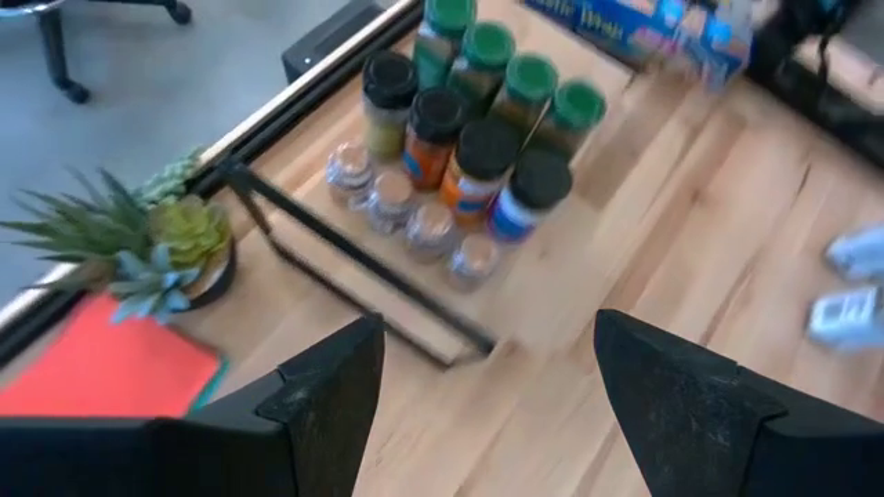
<question>To grab the potted plant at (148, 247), should the gripper head left or right in the camera's view?</question>
<answer>Left</answer>
<question>If the potted plant is to end up where the silver-lidded spice jar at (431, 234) is now, must it go right or left in the camera view?</question>
<answer>Right</answer>
